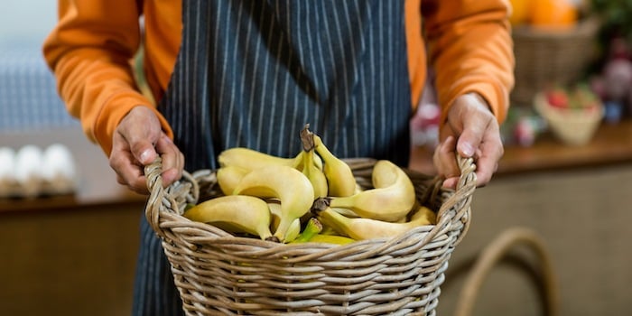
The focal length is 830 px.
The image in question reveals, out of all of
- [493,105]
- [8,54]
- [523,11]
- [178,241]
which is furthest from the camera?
[8,54]

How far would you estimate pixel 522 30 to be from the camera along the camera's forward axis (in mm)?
2240

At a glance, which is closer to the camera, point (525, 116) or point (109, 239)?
point (109, 239)

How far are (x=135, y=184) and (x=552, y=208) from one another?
1.49 m

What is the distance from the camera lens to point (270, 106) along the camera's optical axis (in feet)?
3.45

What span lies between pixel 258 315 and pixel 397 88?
1.50 feet

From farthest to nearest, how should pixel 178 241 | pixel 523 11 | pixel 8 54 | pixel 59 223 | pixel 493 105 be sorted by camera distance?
pixel 8 54 > pixel 523 11 > pixel 59 223 > pixel 493 105 > pixel 178 241

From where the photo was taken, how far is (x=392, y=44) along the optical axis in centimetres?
108

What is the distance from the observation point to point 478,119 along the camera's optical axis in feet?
3.15

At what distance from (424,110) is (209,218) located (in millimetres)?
1457

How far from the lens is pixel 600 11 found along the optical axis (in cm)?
245

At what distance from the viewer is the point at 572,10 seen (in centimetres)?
234

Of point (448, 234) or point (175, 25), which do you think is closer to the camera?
point (448, 234)

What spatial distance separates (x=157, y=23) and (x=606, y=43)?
1810 millimetres

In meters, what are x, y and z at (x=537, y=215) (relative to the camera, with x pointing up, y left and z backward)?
(-0.15, -0.58, -2.15)

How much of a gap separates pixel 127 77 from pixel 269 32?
200 millimetres

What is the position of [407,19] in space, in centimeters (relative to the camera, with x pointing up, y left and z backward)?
(18, -12, -109)

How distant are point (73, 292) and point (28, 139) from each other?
0.48 meters

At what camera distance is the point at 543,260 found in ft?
7.12

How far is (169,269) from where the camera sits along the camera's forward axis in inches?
42.7

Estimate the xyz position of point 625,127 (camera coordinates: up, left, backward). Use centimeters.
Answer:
(9, -89, -237)

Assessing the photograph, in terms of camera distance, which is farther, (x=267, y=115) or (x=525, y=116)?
(x=525, y=116)

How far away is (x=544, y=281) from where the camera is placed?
2.20 metres
